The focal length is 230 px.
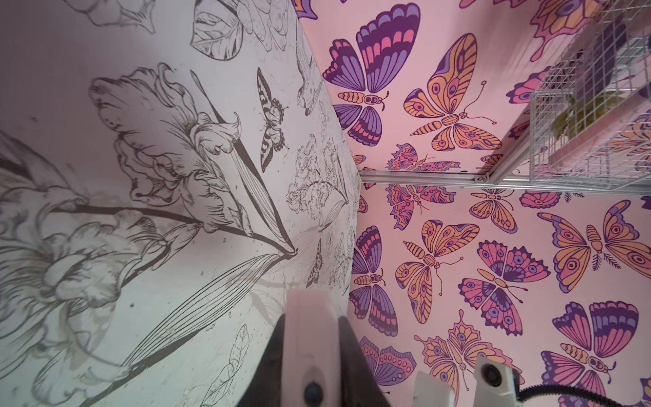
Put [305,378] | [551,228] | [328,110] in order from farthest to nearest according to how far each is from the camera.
[551,228] → [328,110] → [305,378]

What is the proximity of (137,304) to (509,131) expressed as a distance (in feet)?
2.32

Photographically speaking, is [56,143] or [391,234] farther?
[391,234]

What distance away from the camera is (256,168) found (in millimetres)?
238

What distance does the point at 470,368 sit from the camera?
0.63m

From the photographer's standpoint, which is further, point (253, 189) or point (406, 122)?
point (406, 122)

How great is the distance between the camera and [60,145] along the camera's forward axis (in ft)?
0.34

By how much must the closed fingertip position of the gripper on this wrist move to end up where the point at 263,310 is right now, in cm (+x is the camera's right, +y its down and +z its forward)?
(-5.6, 7.1, 17.3)

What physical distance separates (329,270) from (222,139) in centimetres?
38.5

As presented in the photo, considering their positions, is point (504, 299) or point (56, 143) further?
point (504, 299)

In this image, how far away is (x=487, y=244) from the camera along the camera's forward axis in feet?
2.27

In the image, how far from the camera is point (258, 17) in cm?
22.7

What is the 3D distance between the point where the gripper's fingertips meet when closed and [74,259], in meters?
0.12

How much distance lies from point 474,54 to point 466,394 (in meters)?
0.77

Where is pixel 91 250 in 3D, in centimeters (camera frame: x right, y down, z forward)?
(-11.1, 2.4, 11.5)

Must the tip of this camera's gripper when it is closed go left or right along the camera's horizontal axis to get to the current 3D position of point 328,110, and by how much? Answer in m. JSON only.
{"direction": "right", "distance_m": 0.030}

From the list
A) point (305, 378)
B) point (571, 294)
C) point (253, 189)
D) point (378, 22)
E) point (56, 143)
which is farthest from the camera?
point (571, 294)

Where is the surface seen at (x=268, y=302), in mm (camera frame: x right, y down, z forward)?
(-53, 117, 276)

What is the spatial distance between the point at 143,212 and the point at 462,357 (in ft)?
2.74

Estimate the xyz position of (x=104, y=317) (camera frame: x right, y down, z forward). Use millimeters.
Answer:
(-111, 60, 122)

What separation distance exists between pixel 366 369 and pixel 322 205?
378 millimetres

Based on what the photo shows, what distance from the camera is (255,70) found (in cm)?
22.8

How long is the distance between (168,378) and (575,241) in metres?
0.94

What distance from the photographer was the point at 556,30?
1.030ft

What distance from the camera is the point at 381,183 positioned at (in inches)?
33.70

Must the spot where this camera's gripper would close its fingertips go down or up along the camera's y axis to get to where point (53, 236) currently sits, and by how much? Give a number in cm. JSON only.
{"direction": "up", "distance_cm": 3.5}

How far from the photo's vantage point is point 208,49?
0.568ft
